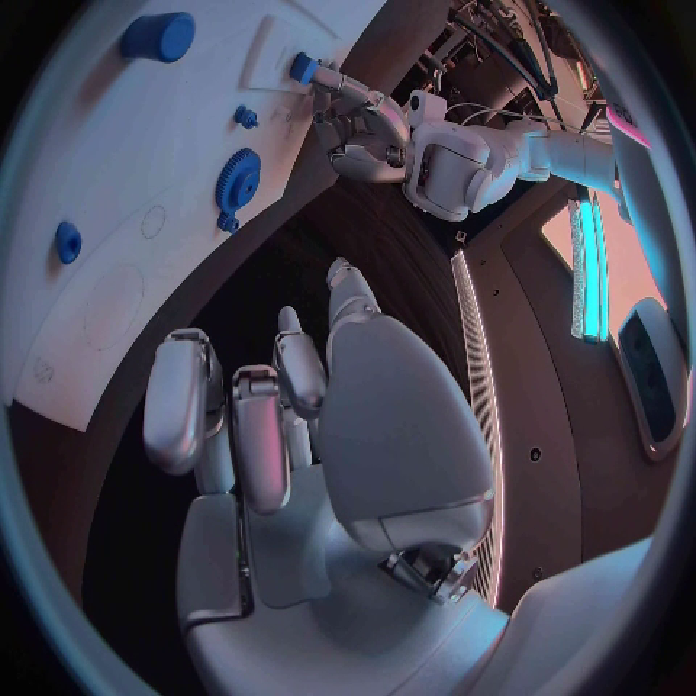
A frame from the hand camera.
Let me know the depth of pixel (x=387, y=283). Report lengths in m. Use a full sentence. In this image, the depth of pixel (x=387, y=283) is roughly 1.205 m.
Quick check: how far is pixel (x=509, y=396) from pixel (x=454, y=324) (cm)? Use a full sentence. The real-world distance between pixel (x=509, y=396) and pixel (x=454, y=324) is approximately 79.7 cm.
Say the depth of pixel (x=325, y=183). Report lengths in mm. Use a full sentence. The depth of pixel (x=325, y=183) is 560 mm.
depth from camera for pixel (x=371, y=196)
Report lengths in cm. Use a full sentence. Measured from the camera, pixel (x=371, y=196) is 170.0 cm away.
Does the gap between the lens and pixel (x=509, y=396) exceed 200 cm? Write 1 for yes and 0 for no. 0
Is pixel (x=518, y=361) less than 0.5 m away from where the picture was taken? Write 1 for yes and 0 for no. 0
